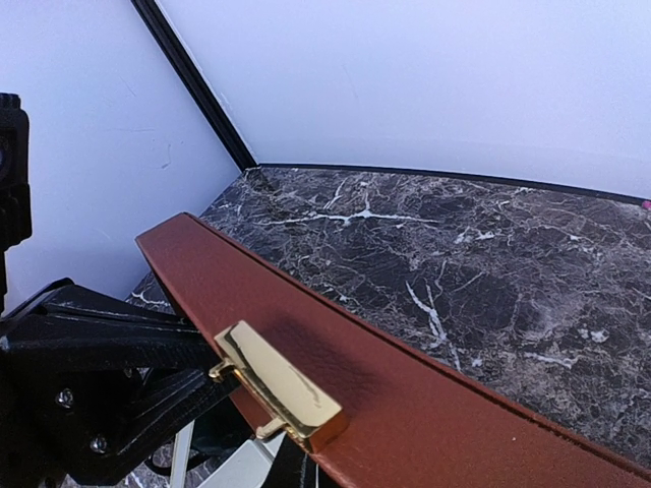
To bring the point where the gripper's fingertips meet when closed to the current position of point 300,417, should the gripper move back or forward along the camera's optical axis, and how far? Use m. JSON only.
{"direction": "back", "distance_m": 0.040}

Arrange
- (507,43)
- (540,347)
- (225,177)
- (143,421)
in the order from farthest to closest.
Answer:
(225,177)
(507,43)
(540,347)
(143,421)

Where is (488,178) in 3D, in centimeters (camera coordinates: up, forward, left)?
(8.4, 39.9, -21.8)

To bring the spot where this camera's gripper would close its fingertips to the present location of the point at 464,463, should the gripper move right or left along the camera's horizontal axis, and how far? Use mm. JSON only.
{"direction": "right", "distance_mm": 24}

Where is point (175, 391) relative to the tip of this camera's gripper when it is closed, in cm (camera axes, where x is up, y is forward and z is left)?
(0.3, 0.9, 4.7)

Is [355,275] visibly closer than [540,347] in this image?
No

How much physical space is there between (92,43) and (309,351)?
692mm

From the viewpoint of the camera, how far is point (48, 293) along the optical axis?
0.12m

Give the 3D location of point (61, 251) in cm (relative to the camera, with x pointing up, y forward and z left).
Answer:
(-1.2, 50.9, 45.5)

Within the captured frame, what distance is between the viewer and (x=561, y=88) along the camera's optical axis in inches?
10.76

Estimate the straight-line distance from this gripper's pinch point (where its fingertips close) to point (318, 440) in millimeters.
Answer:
45

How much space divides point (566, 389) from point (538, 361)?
34 millimetres

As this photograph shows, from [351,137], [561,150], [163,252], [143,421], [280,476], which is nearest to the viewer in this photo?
[280,476]

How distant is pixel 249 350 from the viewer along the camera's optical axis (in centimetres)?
6.9

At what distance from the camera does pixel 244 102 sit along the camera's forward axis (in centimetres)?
61.3

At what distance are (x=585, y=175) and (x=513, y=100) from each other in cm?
12.7

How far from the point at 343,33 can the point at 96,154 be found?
0.47m

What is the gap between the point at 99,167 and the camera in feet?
1.77

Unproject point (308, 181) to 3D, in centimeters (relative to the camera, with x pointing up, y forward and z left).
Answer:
(10.4, 56.7, 1.2)

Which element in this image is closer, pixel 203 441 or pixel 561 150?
pixel 203 441

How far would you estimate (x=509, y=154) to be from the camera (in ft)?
1.23

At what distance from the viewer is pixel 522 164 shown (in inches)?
14.69

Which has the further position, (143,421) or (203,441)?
(203,441)

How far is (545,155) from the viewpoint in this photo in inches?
13.46

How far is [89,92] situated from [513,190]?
2.250ft

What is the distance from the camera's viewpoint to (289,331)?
78mm

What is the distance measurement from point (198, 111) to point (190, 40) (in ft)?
0.51
